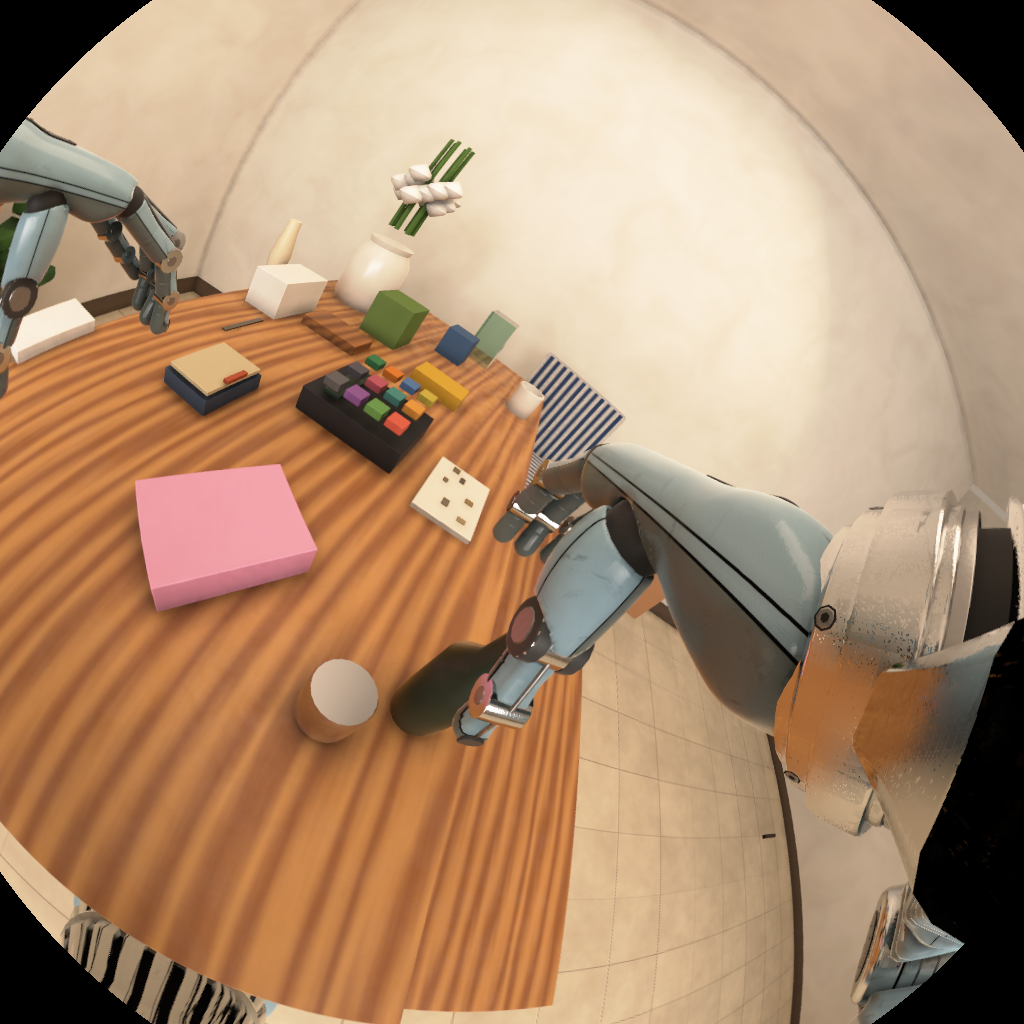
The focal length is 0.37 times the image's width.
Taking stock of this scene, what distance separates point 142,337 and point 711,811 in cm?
300.3

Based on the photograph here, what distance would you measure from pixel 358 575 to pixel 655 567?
1.475 feet

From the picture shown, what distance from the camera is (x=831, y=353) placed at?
4.685 ft

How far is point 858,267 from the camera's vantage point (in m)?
1.110

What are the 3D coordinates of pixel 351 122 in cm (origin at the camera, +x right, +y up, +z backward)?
(-84.9, 206.1, -108.9)

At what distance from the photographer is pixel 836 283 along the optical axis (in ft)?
3.973

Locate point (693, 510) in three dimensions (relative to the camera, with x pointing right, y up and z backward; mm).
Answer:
(40, 0, -77)

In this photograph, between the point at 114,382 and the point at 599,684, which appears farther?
the point at 599,684

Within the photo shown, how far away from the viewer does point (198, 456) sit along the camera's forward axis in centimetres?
39.3

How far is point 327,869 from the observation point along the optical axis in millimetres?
203

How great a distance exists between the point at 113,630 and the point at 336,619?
0.268 meters

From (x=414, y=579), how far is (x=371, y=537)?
88 mm

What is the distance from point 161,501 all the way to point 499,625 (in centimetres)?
80.0

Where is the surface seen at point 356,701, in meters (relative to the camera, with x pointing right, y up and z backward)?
(-0.130, -0.158, -0.269)

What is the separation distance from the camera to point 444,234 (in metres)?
1.468

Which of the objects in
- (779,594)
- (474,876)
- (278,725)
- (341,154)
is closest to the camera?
(779,594)

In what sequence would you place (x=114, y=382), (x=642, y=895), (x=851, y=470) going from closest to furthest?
(x=114, y=382) < (x=642, y=895) < (x=851, y=470)

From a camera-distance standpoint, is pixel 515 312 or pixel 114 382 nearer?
pixel 114 382

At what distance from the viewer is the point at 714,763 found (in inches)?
71.77

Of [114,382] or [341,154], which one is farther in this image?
[341,154]

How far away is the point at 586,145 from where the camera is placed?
113.2cm

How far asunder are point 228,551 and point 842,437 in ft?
8.962

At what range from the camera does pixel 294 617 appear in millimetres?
368
